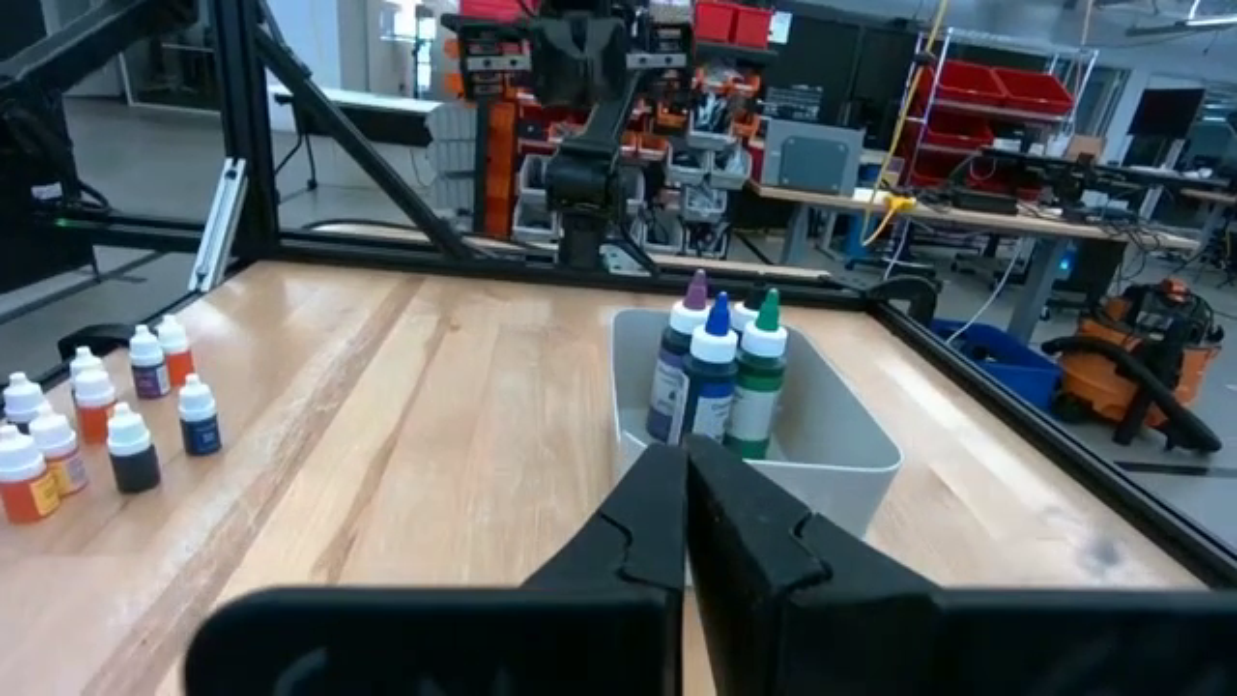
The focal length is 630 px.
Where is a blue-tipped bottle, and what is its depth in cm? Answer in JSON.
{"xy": [710, 370], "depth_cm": 37.3}
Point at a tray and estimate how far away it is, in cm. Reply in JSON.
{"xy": [822, 418], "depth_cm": 39.2}
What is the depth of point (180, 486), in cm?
33.8
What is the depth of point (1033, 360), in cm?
257.0
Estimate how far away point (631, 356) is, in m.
0.45
